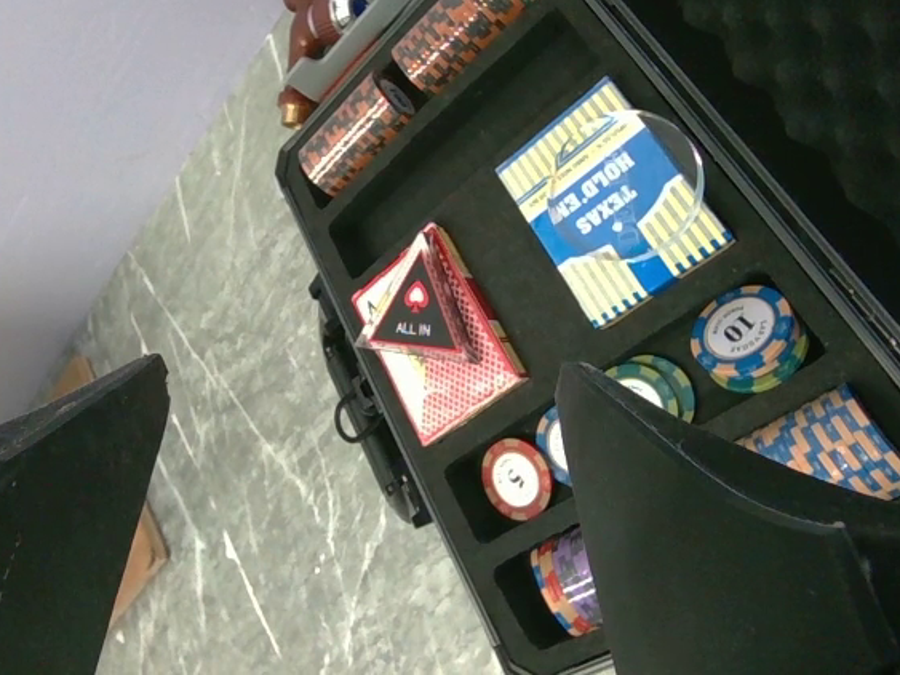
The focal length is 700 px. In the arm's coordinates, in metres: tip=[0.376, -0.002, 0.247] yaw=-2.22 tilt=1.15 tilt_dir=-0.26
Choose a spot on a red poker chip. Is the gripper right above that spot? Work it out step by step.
Red poker chip: pixel (515, 474)
Where the gripper would land: (671, 379)
Error right in the picture ≈ -0.076 m
Error up in the picture ≈ -0.045 m
Picture right, in the arm's axes = (cos(yaw), sin(yaw)) = (cos(-2.22), sin(-2.22)) = (-0.605, -0.797)
Picture up, in the arm's axes = (-sin(yaw), cos(yaw)) = (0.797, -0.605)
Move = error right × picture right + error up × picture up = -0.076 × (-0.605, -0.797) + (-0.045) × (0.797, -0.605) = (0.010, 0.088) m
Target = tip + move = (0.376, -0.002) + (0.010, 0.088) = (0.386, 0.086) m
Length of the move = √(0.010² + 0.088²) = 0.089 m
Lined up (within 0.02 m)? 0.089 ≥ 0.02, so no
